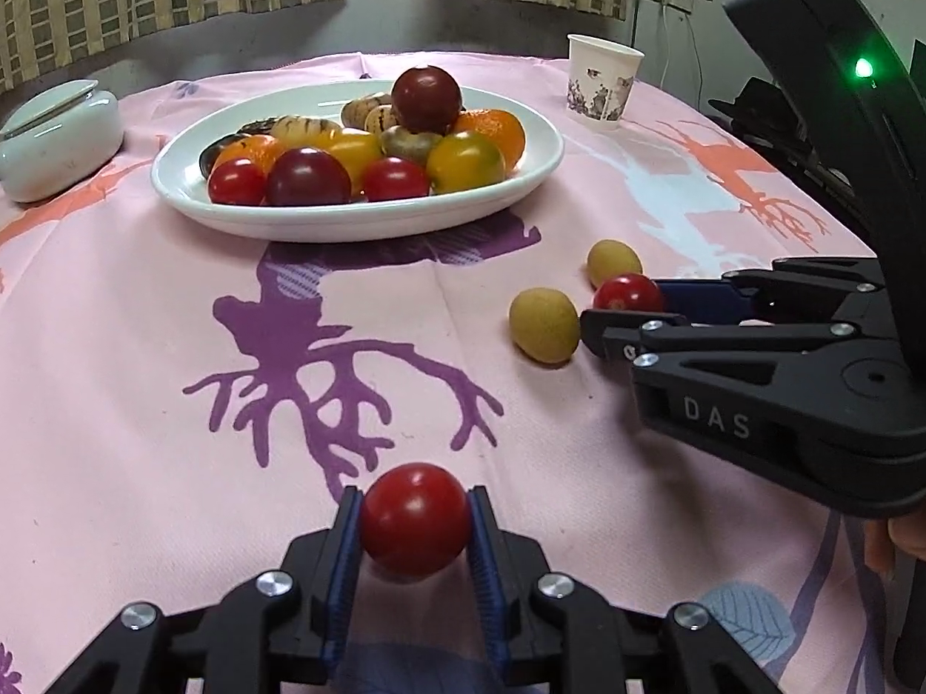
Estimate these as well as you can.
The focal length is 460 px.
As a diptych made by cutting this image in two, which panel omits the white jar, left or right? Right.
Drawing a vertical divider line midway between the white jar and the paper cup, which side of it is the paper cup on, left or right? Right.
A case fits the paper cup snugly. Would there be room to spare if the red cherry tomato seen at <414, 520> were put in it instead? Yes.
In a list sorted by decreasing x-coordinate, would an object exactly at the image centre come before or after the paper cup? After.
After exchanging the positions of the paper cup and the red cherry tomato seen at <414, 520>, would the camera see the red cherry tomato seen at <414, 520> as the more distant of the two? Yes.
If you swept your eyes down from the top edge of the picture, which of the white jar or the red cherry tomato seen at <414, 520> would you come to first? The white jar.
